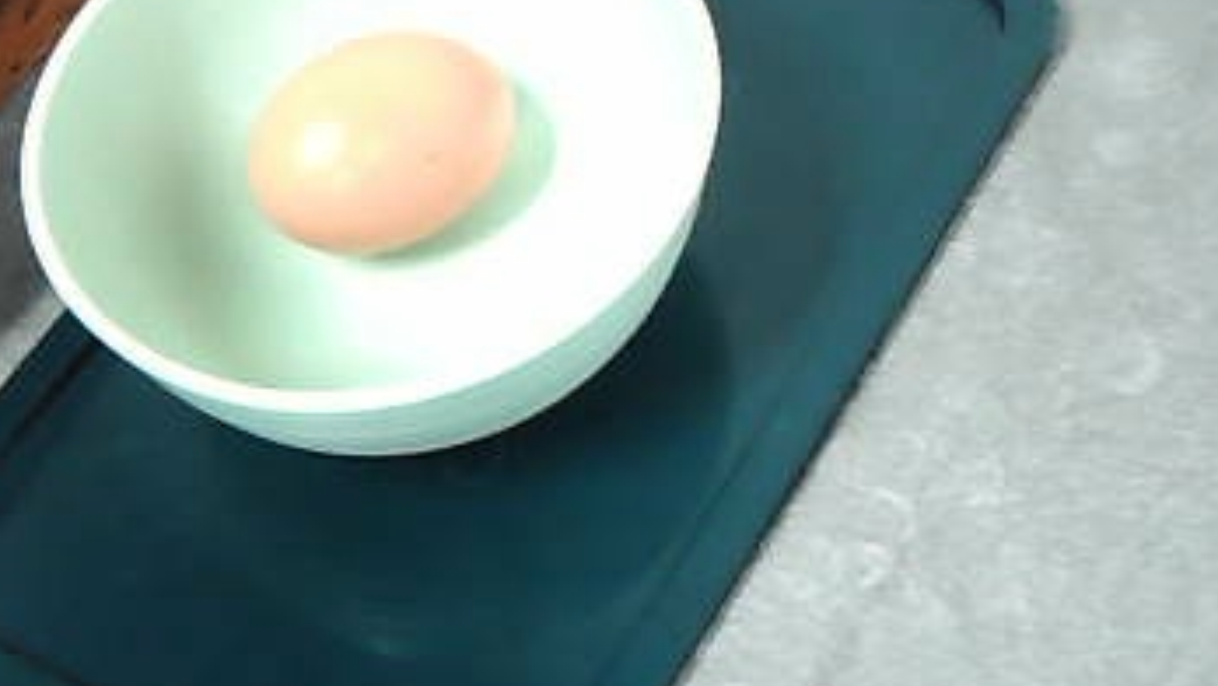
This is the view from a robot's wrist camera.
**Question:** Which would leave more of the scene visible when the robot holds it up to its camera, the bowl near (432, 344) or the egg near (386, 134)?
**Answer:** the egg

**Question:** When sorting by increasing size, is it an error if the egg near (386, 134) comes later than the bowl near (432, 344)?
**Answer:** yes

